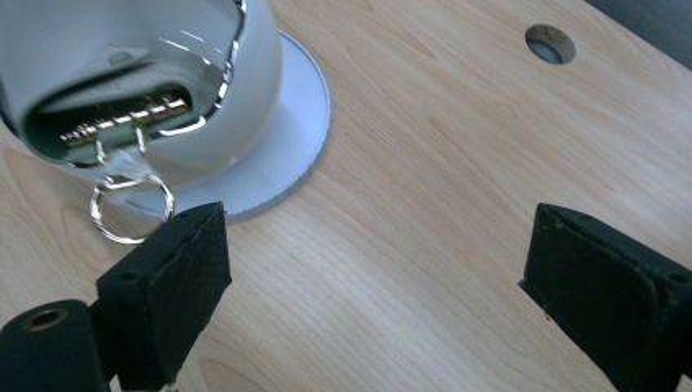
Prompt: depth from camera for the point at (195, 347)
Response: Around 19.3 centimeters

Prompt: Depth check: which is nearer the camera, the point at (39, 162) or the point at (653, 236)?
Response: The point at (39, 162)

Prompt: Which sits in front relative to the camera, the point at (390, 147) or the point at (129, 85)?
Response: The point at (129, 85)

